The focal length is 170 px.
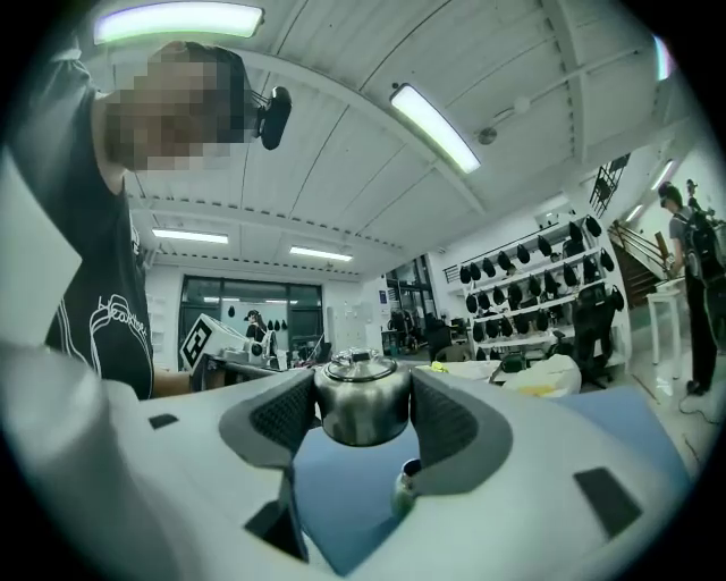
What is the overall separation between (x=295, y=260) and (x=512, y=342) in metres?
4.261

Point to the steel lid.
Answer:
(360, 369)

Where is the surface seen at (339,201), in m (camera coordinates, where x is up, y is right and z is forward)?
(1.233, -0.319, 2.252)

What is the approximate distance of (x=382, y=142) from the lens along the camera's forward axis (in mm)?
1449

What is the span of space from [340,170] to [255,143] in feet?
3.169

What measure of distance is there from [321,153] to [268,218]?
49.85 inches

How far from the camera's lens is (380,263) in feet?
14.823

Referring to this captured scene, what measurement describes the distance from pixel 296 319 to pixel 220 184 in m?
3.433

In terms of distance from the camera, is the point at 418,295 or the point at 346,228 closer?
the point at 346,228

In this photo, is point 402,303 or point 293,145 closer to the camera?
point 293,145

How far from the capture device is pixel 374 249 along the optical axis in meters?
3.410

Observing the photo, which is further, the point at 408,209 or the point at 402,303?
the point at 402,303

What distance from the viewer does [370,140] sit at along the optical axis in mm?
1415

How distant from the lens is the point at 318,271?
15.008 ft

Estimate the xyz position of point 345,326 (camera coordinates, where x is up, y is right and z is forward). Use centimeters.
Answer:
(-93.1, -42.2, 417.9)

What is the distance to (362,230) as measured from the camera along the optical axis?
3042 millimetres

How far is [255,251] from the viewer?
316.4 centimetres

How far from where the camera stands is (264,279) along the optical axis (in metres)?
3.949
